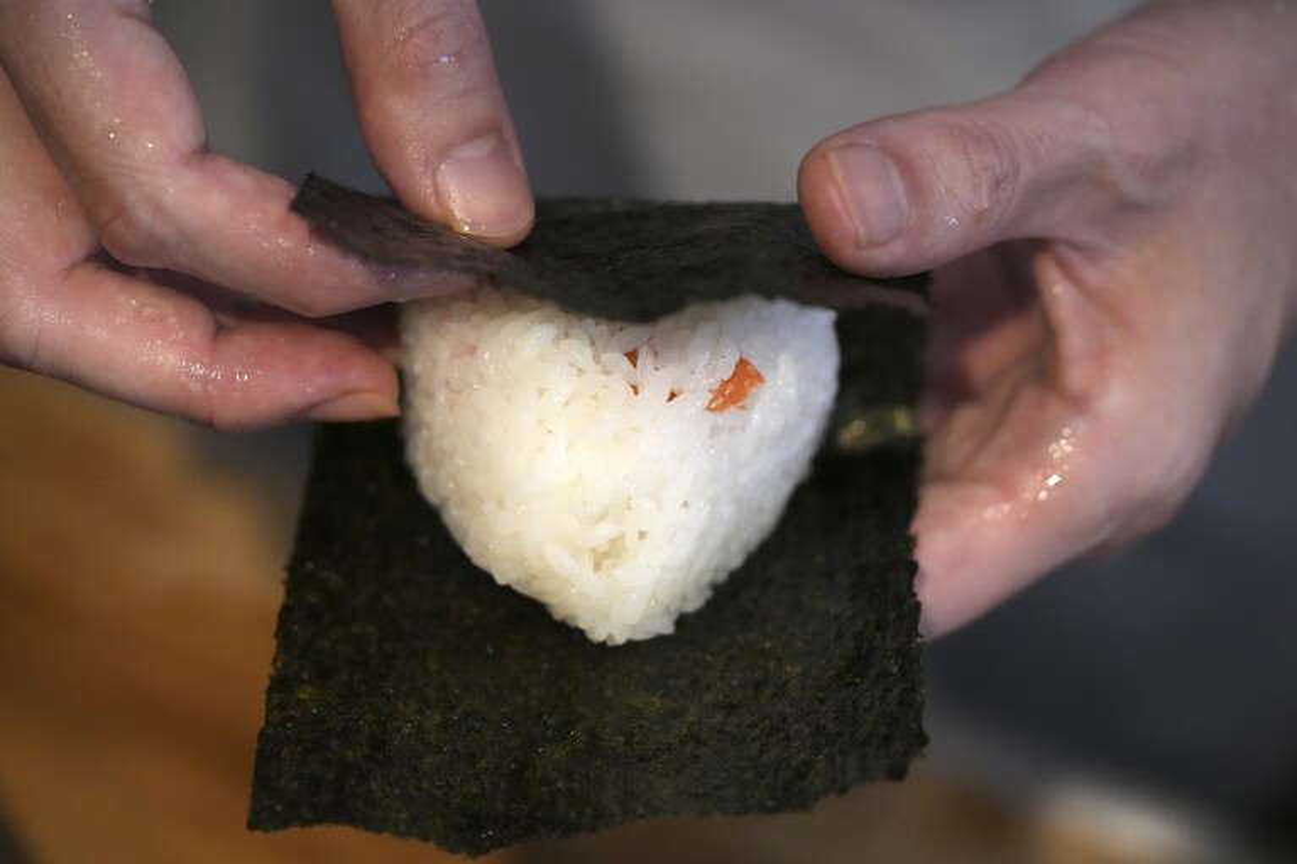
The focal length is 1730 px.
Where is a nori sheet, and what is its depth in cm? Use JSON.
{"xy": [574, 705], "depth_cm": 27.9}
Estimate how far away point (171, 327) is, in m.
0.286
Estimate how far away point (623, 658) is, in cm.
28.9
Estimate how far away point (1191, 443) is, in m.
0.327
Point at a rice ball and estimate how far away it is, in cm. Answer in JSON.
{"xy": [614, 445], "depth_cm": 27.9}
